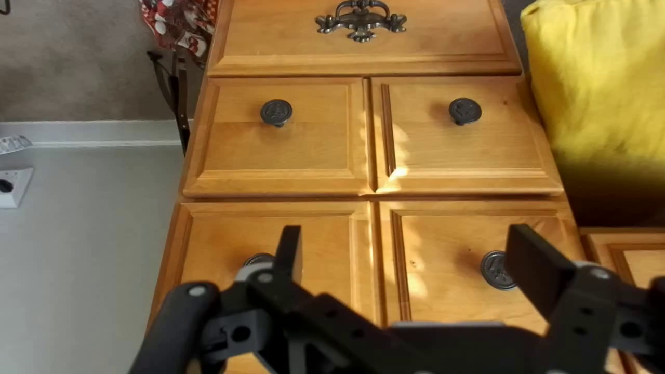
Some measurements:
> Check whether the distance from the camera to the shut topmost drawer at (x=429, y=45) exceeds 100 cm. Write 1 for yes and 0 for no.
0
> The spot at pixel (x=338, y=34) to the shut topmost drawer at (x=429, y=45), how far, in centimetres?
10.5
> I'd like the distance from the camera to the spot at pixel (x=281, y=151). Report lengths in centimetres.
36.6
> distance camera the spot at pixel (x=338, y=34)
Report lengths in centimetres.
44.3
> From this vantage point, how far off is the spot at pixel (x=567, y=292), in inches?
3.9
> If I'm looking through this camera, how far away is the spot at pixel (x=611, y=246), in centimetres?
31.6
